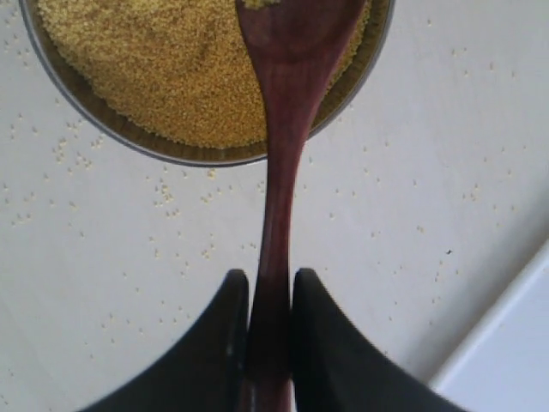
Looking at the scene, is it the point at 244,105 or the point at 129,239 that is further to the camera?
the point at 129,239

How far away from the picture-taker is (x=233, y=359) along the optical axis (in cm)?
7.7

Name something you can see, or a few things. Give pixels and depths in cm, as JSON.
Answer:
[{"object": "table", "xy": [129, 282], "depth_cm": 25.6}]

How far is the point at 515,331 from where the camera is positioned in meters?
0.279

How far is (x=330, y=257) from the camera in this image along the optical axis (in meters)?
0.260

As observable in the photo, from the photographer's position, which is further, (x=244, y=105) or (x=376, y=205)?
(x=376, y=205)

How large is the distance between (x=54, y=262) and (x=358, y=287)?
183 millimetres

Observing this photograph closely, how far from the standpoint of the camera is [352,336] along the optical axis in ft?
0.272

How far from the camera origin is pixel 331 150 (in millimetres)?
243

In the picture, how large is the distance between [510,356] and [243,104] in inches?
9.70

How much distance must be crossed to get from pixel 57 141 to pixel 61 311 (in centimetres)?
10.3

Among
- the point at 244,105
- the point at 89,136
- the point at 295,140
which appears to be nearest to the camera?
the point at 295,140

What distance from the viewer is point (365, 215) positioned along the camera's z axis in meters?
0.254

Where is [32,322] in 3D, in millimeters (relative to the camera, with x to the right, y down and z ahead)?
(-145, 81, 257)

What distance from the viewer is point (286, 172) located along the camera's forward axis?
4.09 inches

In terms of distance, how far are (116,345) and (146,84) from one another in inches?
6.70

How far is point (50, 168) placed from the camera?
0.770ft

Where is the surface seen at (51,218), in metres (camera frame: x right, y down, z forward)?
(-0.125, 0.017, 0.242)
